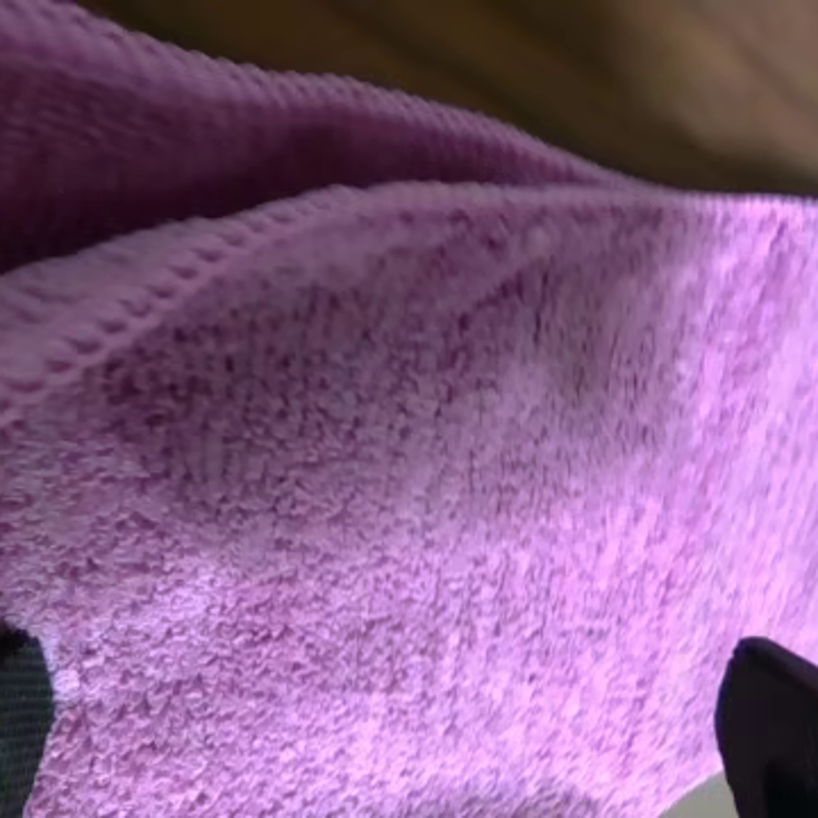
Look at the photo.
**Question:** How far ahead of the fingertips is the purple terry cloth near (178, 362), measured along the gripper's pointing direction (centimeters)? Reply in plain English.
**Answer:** 1.3 cm from the fingertips.

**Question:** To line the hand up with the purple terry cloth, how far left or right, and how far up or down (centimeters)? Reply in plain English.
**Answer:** Approximately 2.3 cm left and 3.7 cm up.

